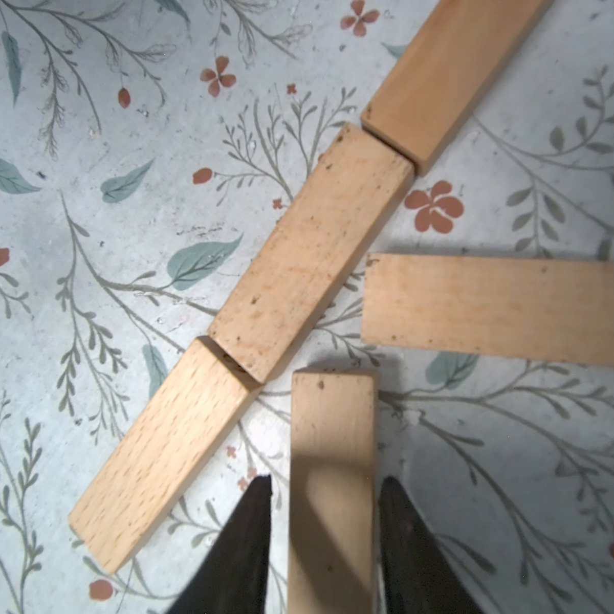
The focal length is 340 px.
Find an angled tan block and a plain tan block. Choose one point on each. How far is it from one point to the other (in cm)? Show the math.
Angled tan block: at (204, 395), depth ~ 10.7 cm
Plain tan block: at (358, 184), depth ~ 10.1 cm
Gap in the image plane ~ 7.6 cm
Depth gap = 10.7 - 10.1 = 0.6 cm
Straight-line distance = sqrt(gap in the image plane**2 + depth gap**2) = sqrt(7.6**2 + 0.6**2) = 7.6 cm
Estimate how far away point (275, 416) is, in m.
0.117
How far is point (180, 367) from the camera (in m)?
0.110
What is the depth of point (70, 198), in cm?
14.2
